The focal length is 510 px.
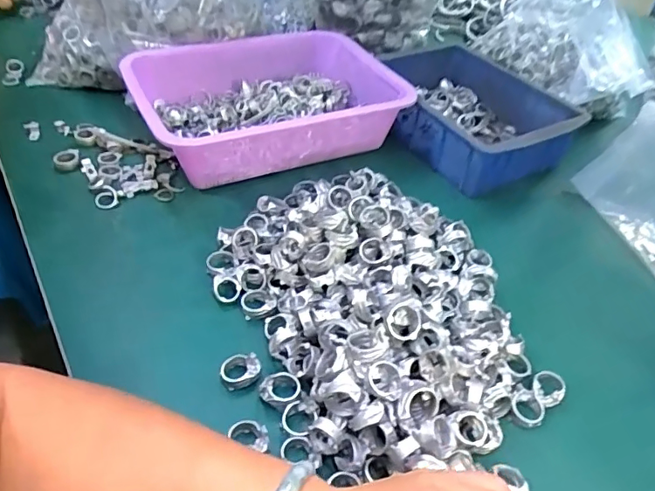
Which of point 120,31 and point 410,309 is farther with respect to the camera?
point 120,31

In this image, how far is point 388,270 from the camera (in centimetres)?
44.6

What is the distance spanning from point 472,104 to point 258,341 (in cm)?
45.7

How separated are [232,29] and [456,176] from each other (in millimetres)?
345

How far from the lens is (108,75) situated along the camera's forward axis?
66.2cm

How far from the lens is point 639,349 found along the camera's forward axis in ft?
1.503

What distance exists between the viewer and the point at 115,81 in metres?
0.671

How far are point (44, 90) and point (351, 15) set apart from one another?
438mm

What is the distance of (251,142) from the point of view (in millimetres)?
576

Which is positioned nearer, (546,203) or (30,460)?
(30,460)

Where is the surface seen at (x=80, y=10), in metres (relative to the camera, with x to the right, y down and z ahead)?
(-0.325, -0.309, 0.668)

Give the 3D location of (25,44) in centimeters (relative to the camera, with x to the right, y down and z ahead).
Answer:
(-45.1, -30.1, 75.7)

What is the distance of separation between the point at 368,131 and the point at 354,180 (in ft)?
0.281

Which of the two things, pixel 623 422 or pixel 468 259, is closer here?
pixel 623 422

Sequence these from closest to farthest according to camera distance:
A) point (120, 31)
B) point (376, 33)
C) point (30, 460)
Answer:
point (30, 460), point (120, 31), point (376, 33)

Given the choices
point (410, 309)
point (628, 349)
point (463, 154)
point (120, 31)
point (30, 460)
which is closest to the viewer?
point (30, 460)

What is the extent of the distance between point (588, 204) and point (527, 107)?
16.0 cm

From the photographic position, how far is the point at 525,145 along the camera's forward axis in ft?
1.819

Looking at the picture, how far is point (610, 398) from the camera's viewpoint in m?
0.420

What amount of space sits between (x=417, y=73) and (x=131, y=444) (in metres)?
0.653

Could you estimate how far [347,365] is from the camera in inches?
14.00

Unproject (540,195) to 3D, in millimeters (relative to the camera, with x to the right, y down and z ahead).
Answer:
(255, -60, 609)

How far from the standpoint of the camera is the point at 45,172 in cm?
53.5
